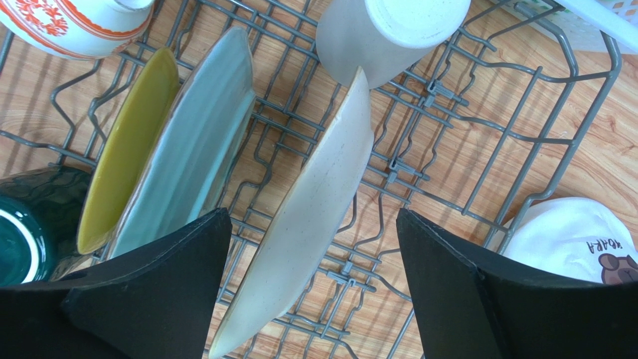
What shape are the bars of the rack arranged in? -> The metal bars form a grid of crossing lines, with some bent into loops.
From the camera's point of view, how much farther is the point at (513, 56) than the point at (432, 260), in centimetres? -> My estimate is 23 centimeters.
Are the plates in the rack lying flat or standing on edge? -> They are standing on edge in the rack.
Need depth of the spot at (390, 33) from the camera. I need it in centimetres. -> I'd say 17 centimeters.
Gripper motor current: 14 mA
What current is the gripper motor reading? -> The gripper motor current reads 14 mA.
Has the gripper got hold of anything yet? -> No, its two black fingers are apart and don't appear to be gripping anything.
How long would a straight line from the point at (149, 271) to the point at (311, 143) be, in centimetres? -> roughly 25 centimeters
distance camera the cream plate at (314, 202)
I need it in centimetres. -> I'd estimate 13 centimeters.
